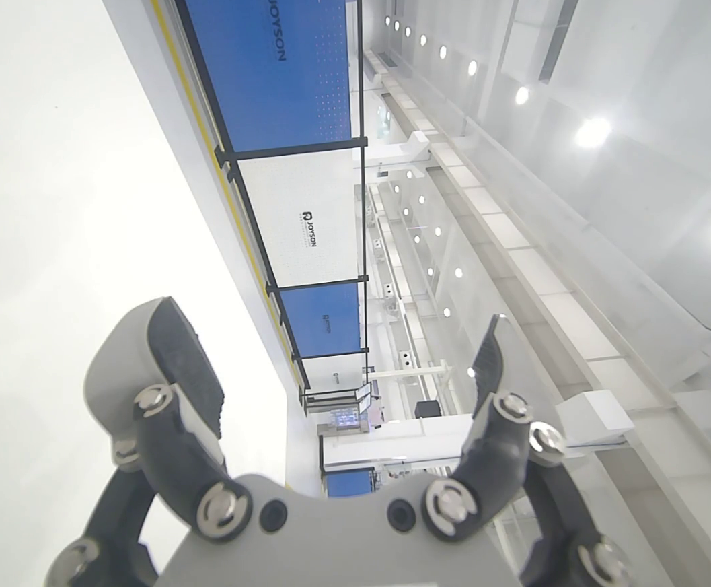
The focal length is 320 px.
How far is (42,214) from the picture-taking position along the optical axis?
0.205m

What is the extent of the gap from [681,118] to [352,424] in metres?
5.203

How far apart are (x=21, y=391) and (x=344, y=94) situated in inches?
89.98

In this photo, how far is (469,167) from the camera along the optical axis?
5.911m

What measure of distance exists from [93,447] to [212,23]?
7.601 feet

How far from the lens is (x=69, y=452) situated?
8.17 inches

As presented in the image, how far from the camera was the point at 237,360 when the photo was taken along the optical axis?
0.578 metres

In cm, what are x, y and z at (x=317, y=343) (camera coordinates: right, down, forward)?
(-46.5, 60.9, 362.5)

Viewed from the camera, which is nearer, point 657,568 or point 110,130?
point 110,130

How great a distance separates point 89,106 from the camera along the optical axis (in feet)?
0.860

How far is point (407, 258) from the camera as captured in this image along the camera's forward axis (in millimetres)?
7347

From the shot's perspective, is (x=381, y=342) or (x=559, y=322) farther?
(x=381, y=342)

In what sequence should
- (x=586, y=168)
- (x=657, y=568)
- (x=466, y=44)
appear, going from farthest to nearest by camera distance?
(x=466, y=44), (x=586, y=168), (x=657, y=568)

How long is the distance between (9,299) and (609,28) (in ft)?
17.711

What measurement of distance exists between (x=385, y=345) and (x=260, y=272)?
4.065 metres

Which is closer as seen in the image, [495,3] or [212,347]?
[212,347]

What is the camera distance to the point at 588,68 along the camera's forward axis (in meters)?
3.800

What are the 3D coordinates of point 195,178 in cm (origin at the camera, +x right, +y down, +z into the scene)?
(-97.8, -69.8, 180.5)

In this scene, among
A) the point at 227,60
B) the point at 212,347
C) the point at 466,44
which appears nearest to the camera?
the point at 212,347

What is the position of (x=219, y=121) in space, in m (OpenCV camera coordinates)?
(-0.937, -1.181, 2.052)

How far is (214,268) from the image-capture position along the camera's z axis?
511mm

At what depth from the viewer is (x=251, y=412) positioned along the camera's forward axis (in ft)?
2.060

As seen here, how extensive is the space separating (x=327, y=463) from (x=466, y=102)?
6864mm
